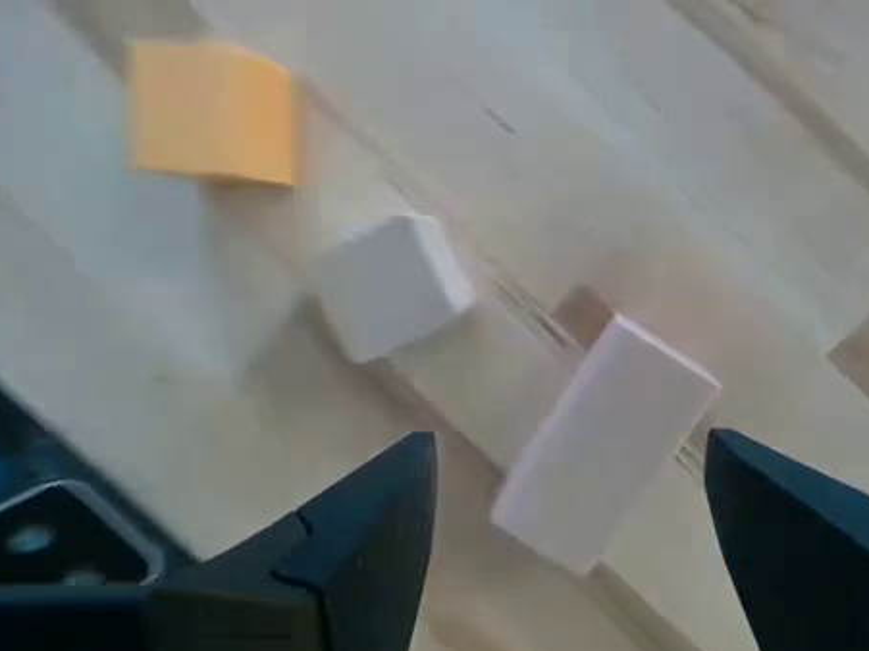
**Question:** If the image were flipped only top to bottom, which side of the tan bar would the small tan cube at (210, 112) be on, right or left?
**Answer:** left

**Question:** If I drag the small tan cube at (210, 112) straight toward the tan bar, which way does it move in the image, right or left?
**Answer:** right

